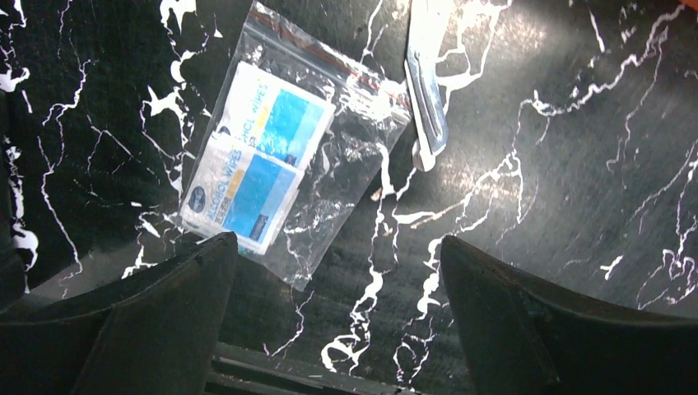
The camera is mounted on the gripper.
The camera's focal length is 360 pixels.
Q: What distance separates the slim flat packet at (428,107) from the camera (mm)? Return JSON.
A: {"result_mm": 168}
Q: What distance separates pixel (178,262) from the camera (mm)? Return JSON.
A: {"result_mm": 108}
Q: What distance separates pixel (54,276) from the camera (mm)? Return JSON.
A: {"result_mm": 232}
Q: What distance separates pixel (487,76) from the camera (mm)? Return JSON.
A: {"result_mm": 166}
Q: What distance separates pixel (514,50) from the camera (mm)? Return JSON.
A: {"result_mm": 160}
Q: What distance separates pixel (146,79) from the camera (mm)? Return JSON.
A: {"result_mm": 177}
